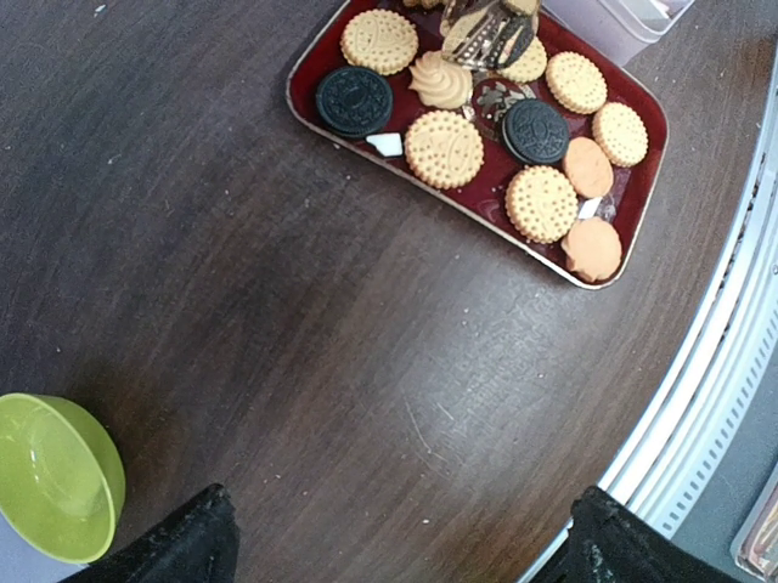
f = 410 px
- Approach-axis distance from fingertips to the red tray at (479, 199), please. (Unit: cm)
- about 18.3 centimetres
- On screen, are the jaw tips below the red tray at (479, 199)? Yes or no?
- yes
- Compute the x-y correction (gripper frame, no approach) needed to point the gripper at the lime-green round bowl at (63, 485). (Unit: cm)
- 23.3 centimetres left, 10.8 centimetres down
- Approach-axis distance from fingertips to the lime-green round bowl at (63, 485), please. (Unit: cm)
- about 6.3 centimetres
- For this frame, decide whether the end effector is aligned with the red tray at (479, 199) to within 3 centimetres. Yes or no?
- no
